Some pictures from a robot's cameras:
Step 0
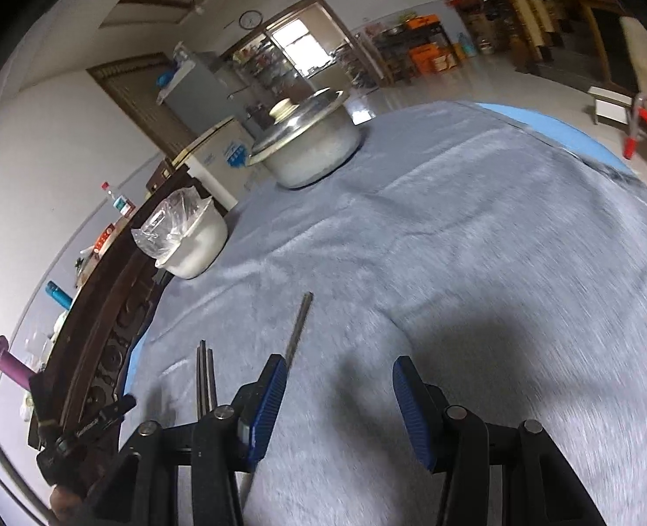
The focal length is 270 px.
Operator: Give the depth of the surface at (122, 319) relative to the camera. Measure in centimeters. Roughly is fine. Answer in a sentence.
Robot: Seen from the camera, the surface at (122, 319) lies at a depth of 51 cm.
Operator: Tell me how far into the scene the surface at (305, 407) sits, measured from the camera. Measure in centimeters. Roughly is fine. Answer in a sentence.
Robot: The photo places the surface at (305, 407) at a depth of 18 cm.
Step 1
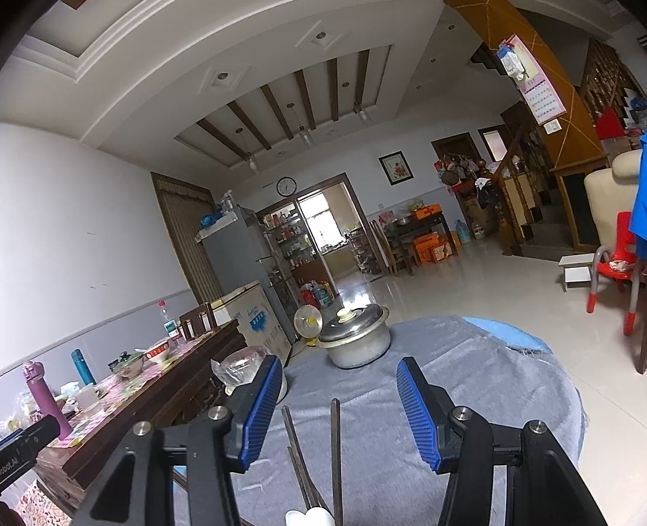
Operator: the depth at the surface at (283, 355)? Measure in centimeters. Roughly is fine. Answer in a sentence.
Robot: From where the picture was taken, the surface at (283, 355) is about 259 cm away.
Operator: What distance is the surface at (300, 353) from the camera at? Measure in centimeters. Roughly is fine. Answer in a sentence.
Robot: The surface at (300, 353) appears at a camera distance of 269 cm.
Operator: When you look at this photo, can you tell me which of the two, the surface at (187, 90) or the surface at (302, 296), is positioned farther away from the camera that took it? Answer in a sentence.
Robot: Of the surface at (187, 90) and the surface at (302, 296), the more distant from the viewpoint is the surface at (302, 296).
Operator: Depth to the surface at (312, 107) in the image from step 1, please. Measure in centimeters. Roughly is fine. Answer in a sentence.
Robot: The surface at (312, 107) in the image from step 1 sits 339 cm from the camera.
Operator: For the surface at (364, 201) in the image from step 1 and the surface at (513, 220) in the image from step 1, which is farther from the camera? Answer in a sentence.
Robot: Of the two, the surface at (364, 201) in the image from step 1 and the surface at (513, 220) in the image from step 1, the farther is the surface at (364, 201) in the image from step 1.
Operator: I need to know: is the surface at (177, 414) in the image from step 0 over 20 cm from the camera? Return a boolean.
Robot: True
